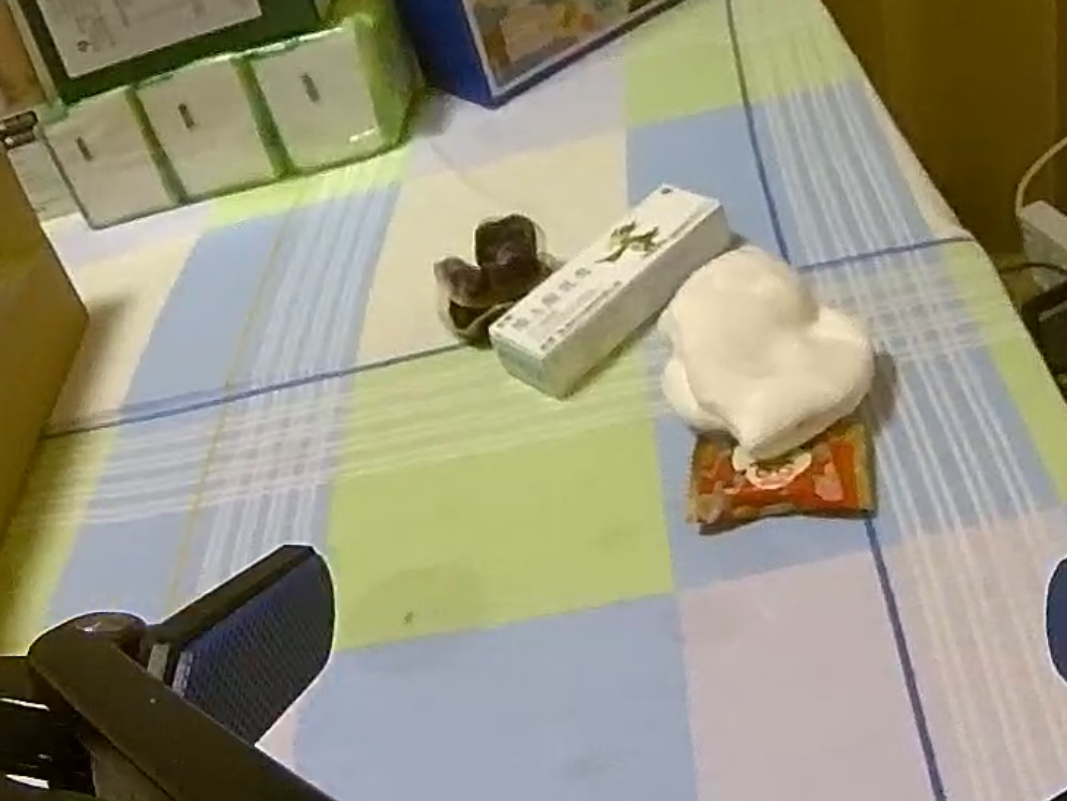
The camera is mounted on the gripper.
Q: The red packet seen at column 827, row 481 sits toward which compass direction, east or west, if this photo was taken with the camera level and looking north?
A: east
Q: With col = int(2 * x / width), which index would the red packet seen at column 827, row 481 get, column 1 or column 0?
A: column 1
